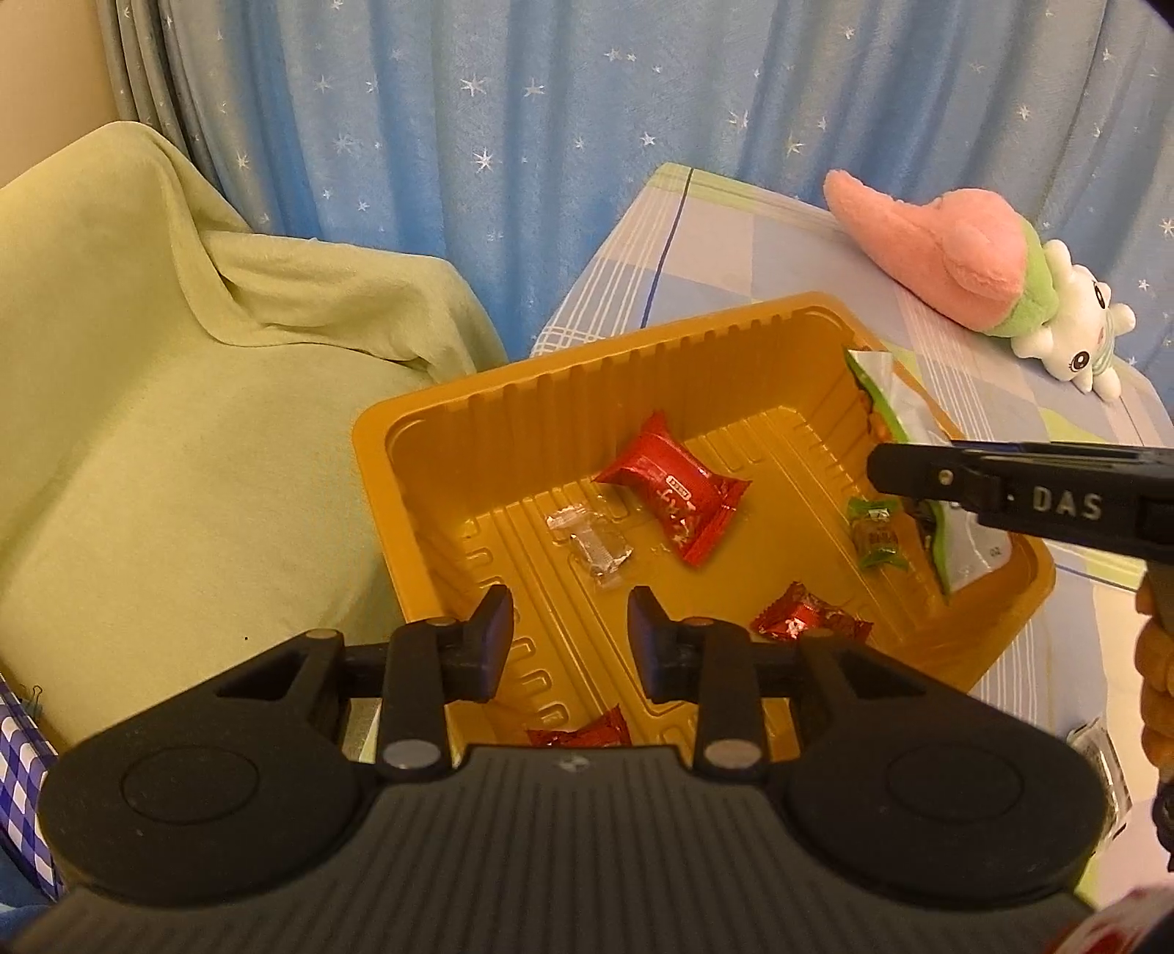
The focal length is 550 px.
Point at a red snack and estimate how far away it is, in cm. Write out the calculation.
Position in the image: (695, 501)
Edges: (629, 442), (724, 528)
Size in the image = sqrt((724 - 629)^2 + (528 - 442)^2) = 128 px
Actual size ≈ 5.9 cm
Depth = focal length * actual size / size in the image = 550 * 5.9 / 128 = 25.4 cm
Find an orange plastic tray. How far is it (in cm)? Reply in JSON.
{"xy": [467, 465], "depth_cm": 24.0}
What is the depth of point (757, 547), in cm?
26.1
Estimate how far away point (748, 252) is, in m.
0.442
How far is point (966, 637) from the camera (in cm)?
18.5
